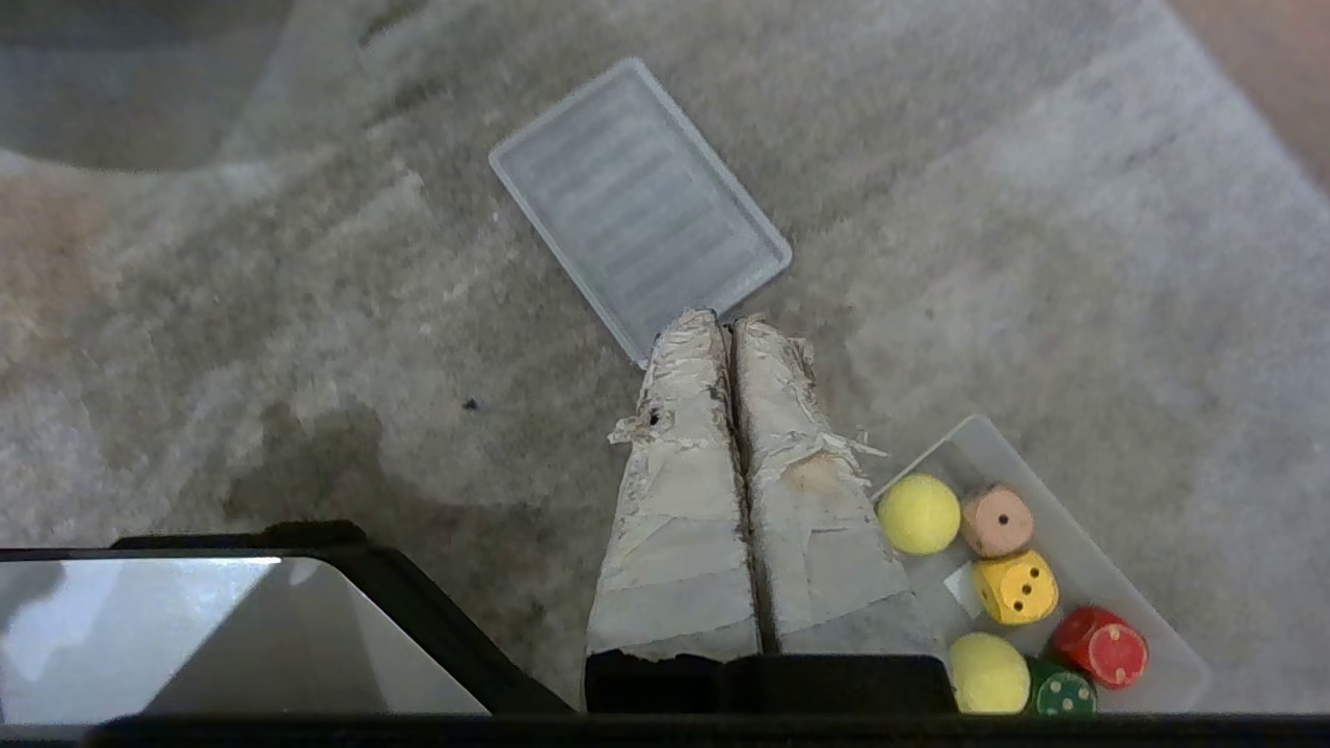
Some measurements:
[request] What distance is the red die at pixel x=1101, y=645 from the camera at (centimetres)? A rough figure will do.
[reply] 51
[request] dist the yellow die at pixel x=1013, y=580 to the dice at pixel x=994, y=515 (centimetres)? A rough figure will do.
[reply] 5
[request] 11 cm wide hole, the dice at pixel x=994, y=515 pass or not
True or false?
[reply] True.
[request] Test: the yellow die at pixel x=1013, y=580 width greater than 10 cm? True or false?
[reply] False.
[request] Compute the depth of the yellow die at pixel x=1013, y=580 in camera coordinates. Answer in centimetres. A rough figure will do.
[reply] 53
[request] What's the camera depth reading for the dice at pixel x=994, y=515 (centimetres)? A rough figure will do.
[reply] 54
